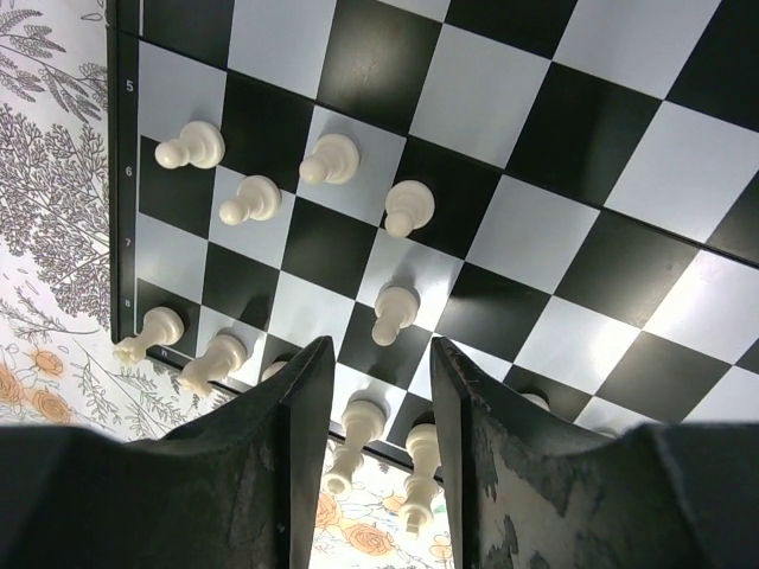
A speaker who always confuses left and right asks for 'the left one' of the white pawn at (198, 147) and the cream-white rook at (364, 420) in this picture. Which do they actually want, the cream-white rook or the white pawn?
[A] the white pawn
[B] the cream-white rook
B
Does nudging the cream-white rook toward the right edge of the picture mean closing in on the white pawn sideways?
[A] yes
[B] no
B
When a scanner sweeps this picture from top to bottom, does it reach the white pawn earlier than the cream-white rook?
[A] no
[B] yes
B
